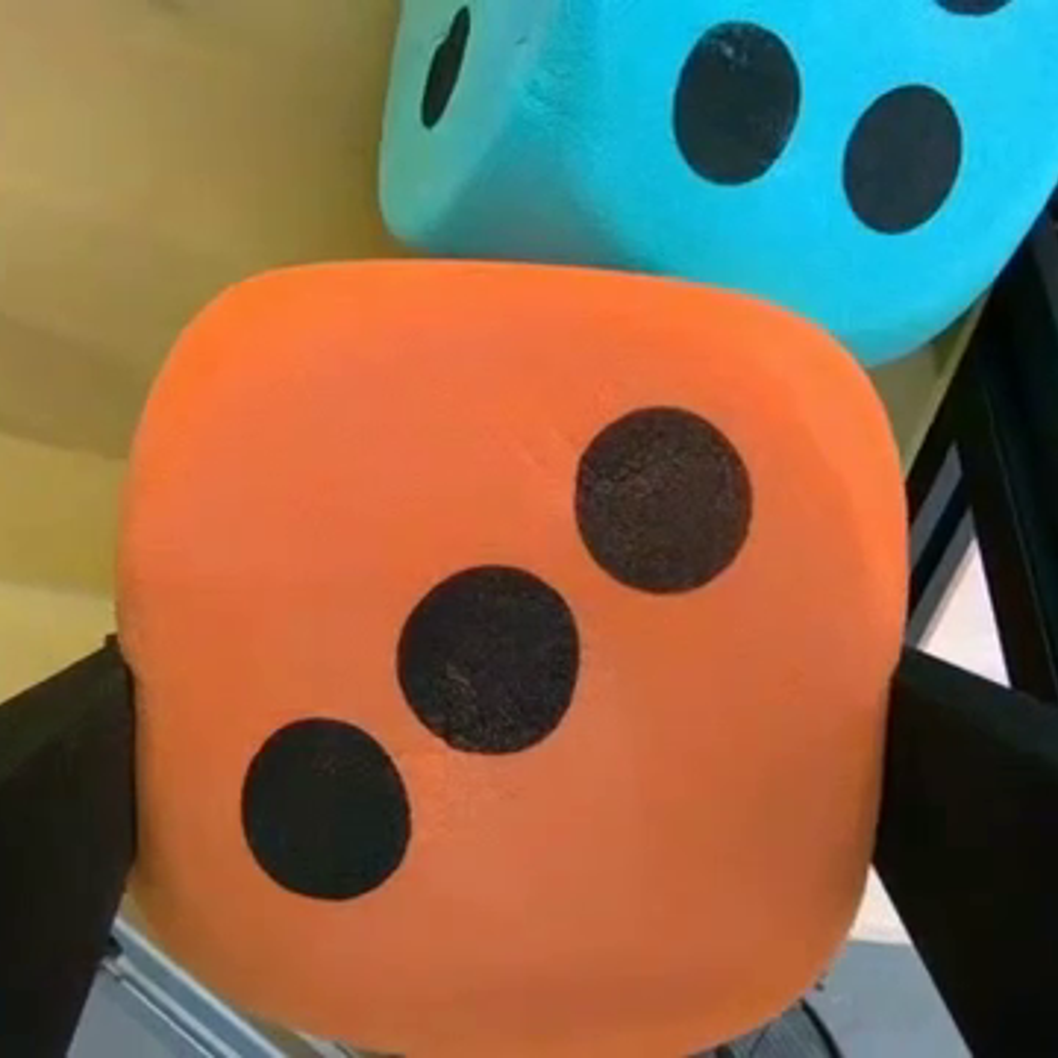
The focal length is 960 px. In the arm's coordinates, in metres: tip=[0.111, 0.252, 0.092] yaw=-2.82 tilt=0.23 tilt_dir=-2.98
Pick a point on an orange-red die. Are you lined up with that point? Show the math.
Orange-red die: at (509, 583)
Where the gripper would land: (518, 685)
Gap right in the image ≈ -0.005 m
Gap up in the image ≈ 0.019 m
Image right, in the arm's axes = (cos(yaw), sin(yaw)) = (cos(-2.82), sin(-2.82)) = (-0.949, -0.316)
Image up, in the arm's axes = (-sin(yaw), cos(yaw)) = (0.316, -0.949)
Move = gap right × image right + gap up × image up = -0.005 × (-0.949, -0.316) + 0.019 × (0.316, -0.949) = (0.011, -0.016) m
Goal = tip + move = (0.111, 0.252) + (0.011, -0.016) = (0.122, 0.236) m
Length of the move = √(0.011² + (-0.016)²) = 0.019 m
Lined up (within 0.02 m)? 0.019 < 0.02, so yes
